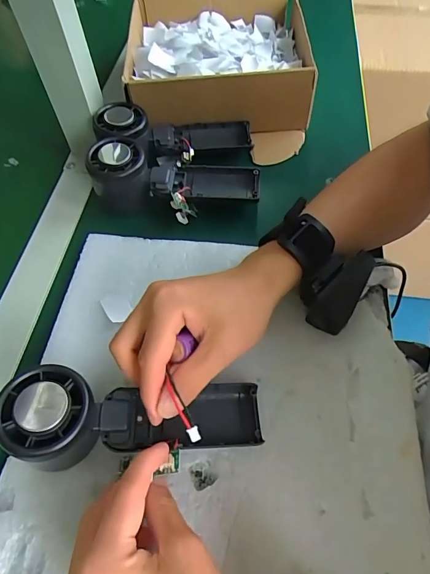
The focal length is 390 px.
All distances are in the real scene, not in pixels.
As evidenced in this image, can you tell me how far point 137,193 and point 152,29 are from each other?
258 mm

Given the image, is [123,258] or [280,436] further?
[123,258]

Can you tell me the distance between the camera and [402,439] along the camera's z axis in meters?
0.27

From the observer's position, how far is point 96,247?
366mm

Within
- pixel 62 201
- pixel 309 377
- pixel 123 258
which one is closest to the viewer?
pixel 309 377

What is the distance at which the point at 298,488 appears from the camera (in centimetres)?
25.5

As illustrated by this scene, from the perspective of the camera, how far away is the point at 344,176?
1.127 feet

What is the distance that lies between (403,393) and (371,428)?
0.04 metres

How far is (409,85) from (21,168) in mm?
633

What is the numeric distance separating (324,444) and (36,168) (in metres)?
0.43

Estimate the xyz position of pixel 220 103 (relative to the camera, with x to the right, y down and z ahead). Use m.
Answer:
(0.006, -0.199, 0.425)

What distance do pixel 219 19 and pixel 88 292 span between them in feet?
1.31

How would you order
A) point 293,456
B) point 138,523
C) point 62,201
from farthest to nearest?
point 62,201 > point 293,456 > point 138,523

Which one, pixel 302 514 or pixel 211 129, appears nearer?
pixel 302 514

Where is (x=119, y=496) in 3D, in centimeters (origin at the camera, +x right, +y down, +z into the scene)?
(-4.8, 10.6, 19.8)

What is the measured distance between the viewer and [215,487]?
0.26 m

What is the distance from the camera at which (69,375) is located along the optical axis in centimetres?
24.6

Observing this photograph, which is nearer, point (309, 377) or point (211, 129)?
point (309, 377)

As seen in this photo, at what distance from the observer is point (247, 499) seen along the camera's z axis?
9.95 inches

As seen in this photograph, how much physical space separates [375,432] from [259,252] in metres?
0.15

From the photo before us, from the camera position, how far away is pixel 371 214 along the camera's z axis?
320 millimetres

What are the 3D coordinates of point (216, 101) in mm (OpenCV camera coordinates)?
(2, -202, 424)

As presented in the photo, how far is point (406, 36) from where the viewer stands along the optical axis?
0.75m
